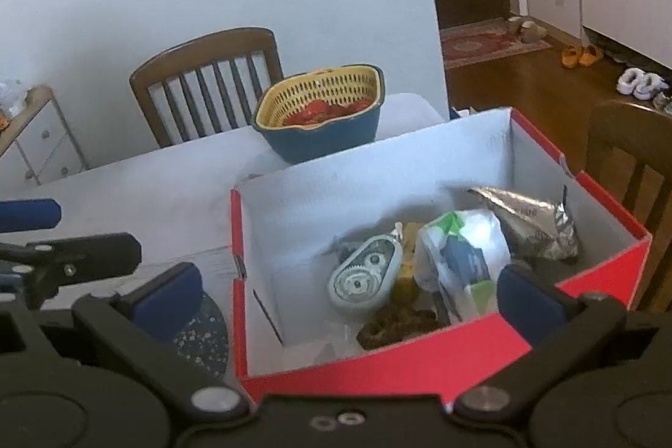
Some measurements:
Where in the image do you see a brown scrunchie, and how far from the camera (in mm)?

column 397, row 323, 337mm

Find the dark speckled round disc and give the pixel.

column 202, row 332

Check whether the camera can see a white-green gear-patterned dispenser.

Yes

Locate the foil snack bag and estimate the distance from the camera (mm).

column 534, row 222, 347mm

